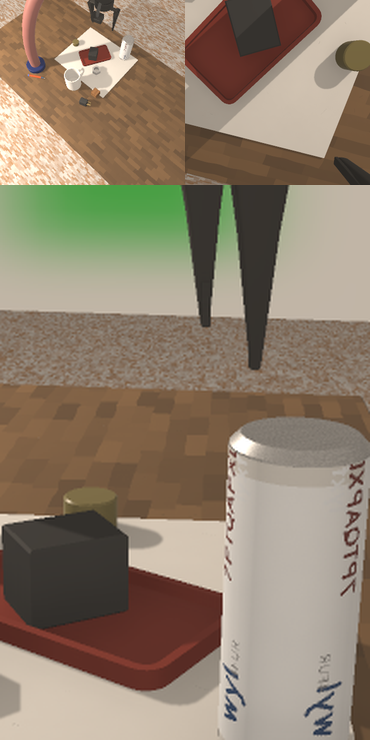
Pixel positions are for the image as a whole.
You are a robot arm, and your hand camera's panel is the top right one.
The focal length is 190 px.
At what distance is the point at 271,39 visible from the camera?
0.18 meters

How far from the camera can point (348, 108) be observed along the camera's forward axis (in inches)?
10.30

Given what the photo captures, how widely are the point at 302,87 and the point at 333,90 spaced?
0.04m

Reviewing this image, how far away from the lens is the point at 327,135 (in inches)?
10.34

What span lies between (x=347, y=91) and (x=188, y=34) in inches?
8.15

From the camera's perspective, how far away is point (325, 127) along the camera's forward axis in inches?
10.22

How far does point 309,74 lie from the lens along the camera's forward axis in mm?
241

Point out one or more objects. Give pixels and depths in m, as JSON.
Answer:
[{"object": "tray", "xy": [222, 53], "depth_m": 0.215}, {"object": "block", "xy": [253, 24], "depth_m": 0.173}, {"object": "cylinder", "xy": [355, 55], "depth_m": 0.222}]

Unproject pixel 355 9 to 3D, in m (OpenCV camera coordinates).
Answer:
(0.087, -0.095, 0.232)

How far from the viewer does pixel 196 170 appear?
0.815 ft

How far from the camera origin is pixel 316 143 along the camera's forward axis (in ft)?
0.86

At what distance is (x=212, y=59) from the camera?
0.704 feet

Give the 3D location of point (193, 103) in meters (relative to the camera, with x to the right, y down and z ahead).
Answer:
(-0.107, 0.015, 0.225)
